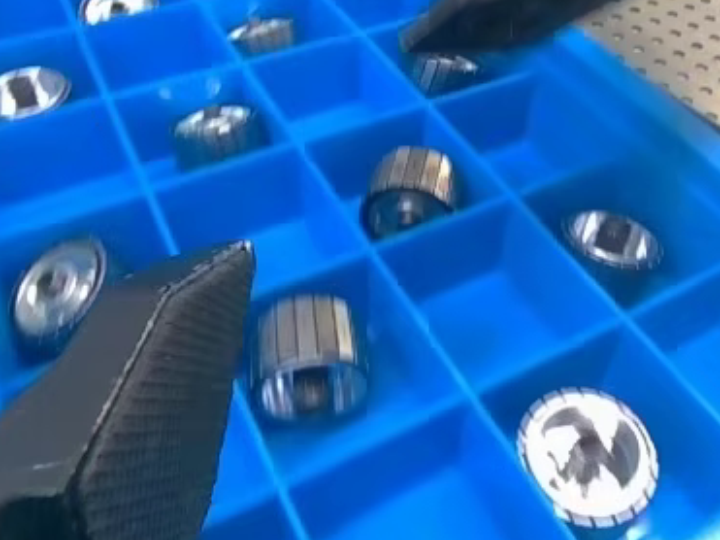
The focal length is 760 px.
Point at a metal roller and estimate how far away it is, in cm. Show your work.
Location: (309, 375)
Edge pixels: (310, 296), (310, 418)
Size in the image = 418 - 296 = 122 px
True size ~ 3.5 cm
Distance = focal length * true size / size in the image = 760 * 3.5 / 122 = 21.8 cm
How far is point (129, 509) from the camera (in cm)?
6.6
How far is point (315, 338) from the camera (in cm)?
21.7
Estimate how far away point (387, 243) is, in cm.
23.9
